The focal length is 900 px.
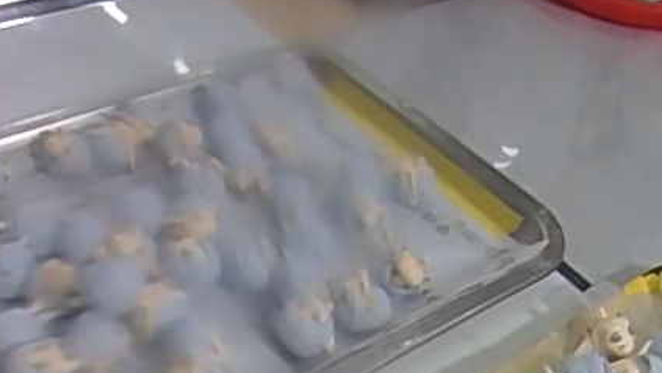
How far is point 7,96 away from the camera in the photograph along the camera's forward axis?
0.71m

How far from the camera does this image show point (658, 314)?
1.552ft

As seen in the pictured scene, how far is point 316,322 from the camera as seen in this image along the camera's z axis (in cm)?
43.5

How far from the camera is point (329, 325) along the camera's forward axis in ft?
1.43

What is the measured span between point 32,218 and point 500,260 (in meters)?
0.25

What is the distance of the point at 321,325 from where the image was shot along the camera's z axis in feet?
1.43

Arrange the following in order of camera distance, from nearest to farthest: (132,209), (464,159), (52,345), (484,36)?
1. (52,345)
2. (132,209)
3. (464,159)
4. (484,36)

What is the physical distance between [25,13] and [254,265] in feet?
1.16

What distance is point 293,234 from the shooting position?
1.602 feet

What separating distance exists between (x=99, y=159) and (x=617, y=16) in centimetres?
45.6

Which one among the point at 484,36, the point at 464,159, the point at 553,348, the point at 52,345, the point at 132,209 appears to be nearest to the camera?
the point at 52,345

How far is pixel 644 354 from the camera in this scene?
0.43 meters

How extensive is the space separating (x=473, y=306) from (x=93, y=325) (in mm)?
187

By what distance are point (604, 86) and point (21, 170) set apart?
0.41 meters

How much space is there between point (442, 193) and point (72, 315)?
227 mm

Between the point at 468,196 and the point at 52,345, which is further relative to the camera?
the point at 468,196

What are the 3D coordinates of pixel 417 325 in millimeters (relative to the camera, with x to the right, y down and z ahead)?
(42, 68, 446)

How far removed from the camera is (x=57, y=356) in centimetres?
40.1

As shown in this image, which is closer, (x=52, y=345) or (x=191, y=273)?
(x=52, y=345)

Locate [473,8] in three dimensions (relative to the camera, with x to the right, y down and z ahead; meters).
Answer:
(0.119, -0.149, 0.748)

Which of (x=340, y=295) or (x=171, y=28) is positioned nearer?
(x=340, y=295)

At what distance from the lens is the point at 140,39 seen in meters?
0.75

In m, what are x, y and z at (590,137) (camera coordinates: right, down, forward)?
(0.177, -0.034, 0.613)
